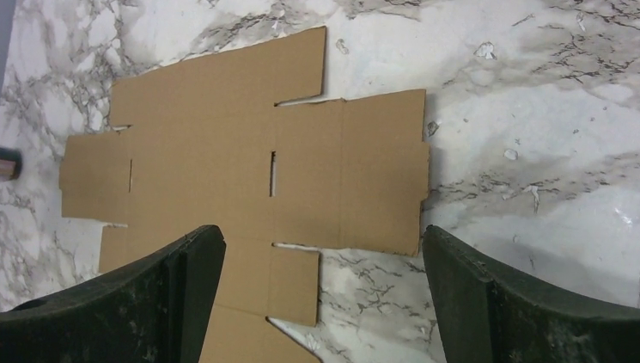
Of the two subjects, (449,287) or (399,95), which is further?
(399,95)

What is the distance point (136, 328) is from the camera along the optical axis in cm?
8.6

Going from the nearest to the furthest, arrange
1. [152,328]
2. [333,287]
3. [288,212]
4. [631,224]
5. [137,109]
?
[152,328] → [631,224] → [333,287] → [288,212] → [137,109]

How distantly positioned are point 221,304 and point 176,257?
7.08 inches

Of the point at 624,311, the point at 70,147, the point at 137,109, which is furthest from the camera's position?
the point at 70,147

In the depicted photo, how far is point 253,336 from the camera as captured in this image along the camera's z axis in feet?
0.83

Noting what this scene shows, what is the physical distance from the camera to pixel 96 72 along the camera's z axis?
1.321ft

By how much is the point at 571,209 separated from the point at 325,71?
0.15 meters

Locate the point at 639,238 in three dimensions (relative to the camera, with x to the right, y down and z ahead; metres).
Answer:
(0.129, 0.023, 0.143)

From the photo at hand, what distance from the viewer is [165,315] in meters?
0.10

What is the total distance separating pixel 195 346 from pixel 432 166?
13.7 cm

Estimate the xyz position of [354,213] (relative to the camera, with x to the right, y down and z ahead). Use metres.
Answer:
(0.020, 0.019, 0.216)

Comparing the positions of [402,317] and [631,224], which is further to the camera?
[402,317]

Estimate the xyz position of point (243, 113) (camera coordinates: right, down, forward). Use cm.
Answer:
(-5.5, -4.9, 27.3)

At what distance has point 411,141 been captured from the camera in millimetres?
199

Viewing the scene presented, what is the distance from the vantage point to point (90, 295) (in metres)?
0.08

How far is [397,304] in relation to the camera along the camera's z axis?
0.650ft

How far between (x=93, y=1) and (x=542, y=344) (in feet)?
1.67

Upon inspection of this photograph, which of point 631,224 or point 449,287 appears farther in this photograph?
point 631,224

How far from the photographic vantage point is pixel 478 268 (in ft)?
0.31

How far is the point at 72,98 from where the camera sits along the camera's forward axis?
0.43m

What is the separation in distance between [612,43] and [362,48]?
12.3cm

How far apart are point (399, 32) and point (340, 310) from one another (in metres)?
0.16
